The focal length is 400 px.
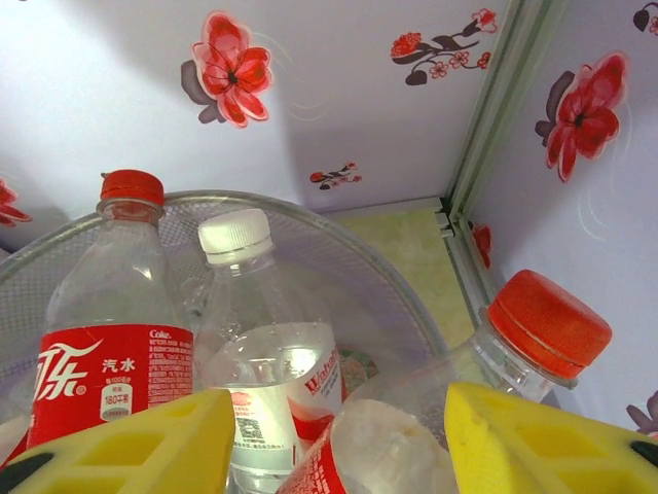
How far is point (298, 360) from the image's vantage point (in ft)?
0.59

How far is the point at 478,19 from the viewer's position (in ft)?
1.24

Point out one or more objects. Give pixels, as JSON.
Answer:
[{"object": "red-capped bottle", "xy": [439, 400]}]

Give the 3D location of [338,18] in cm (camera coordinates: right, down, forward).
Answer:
(0.6, -20.5, 35.5)

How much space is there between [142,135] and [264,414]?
0.36 meters

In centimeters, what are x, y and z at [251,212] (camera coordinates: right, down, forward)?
(-3.7, -1.6, 18.5)

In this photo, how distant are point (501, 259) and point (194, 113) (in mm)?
415

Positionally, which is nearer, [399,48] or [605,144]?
[605,144]

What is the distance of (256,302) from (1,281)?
143 mm

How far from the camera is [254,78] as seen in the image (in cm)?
39.2

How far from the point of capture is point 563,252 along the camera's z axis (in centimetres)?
39.7

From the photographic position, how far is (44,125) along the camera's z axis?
1.298ft

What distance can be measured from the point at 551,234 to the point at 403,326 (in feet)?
0.93

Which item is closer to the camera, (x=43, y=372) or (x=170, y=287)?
(x=43, y=372)

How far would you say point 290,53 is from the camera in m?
0.38

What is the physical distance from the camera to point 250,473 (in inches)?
7.03

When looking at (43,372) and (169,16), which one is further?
(169,16)

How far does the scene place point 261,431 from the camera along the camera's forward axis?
0.578ft
